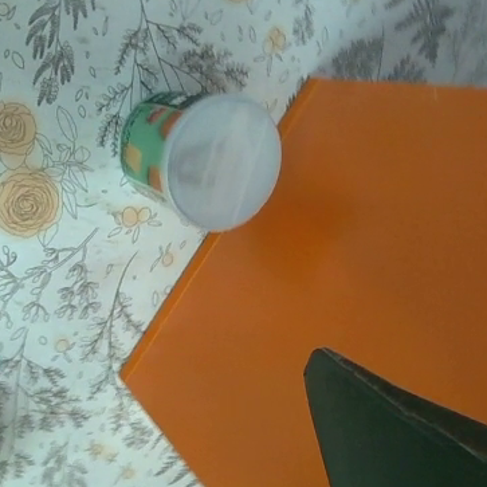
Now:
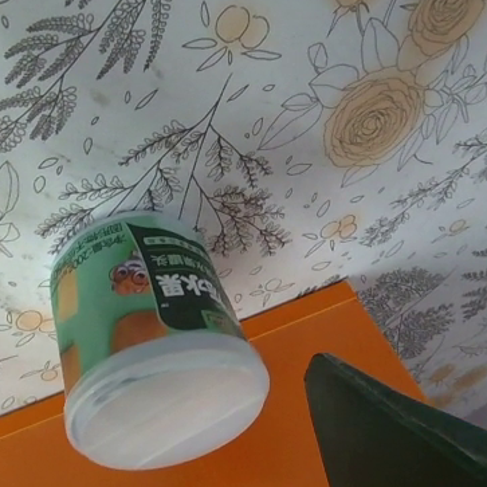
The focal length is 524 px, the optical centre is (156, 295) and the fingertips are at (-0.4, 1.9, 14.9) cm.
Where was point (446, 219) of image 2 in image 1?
out of view
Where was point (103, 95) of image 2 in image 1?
[83, 37]
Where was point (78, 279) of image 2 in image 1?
[133, 142]
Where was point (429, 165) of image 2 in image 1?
out of view
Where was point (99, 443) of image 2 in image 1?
[201, 212]
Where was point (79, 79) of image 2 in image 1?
[66, 35]
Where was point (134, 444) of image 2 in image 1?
[221, 202]
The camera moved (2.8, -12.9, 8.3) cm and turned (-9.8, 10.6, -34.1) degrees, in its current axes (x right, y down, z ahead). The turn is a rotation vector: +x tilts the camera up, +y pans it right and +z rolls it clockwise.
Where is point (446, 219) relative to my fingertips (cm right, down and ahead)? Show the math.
Same point in image 1: out of view, so can't triangulate
Depth by eye ~ 24.4 cm
Right of the camera ~ 13.7 cm
Down from the camera ~ -3.6 cm
From the fingertips = (right, down, depth) - fingertips = (13.7, -3.6, 24.4) - (-0.4, 1.9, 14.9) = (14.1, -5.5, 9.5) cm
Between the fingers? no
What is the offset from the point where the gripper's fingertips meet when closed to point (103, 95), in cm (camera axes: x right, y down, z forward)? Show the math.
Same point in image 1: (83, 37)
Lens distortion: small
Corrected for the turn = (83, 37) rotated by (9.8, -10.6, 34.1) degrees = (182, -112)
Shift in y = -112 - 95 = -207 px
Pixels from centre = -112 - 295 = -407 px
Depth = (focal length * move down - pixels from centre * move ahead) / shift = (524 * (-12.9) - (-407) * 8.3) / (-207) = (-6759.6 - (-3378.1)) / (-207) = -3381.5 / (-207) = 16.3 cm
Right of the camera = (x - centre x) * depth / focal length = (103 - 156) * 16.3 / 524 = -1.6 cm
Down from the camera = (y - centre y) * depth / focal length = (95 - 295) * 16.3 / 524 = -6.2 cm
From the fingertips = (right, down, depth) - fingertips = (-1.6, -6.2, 16.3) - (-0.4, 1.9, 14.9) = (-1.2, -8.1, 1.4) cm
Between the fingers? no
